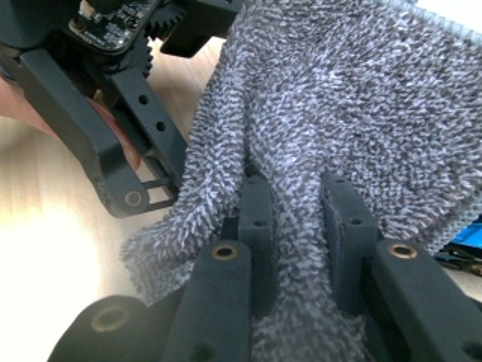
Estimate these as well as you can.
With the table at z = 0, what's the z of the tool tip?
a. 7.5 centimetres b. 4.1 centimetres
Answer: b
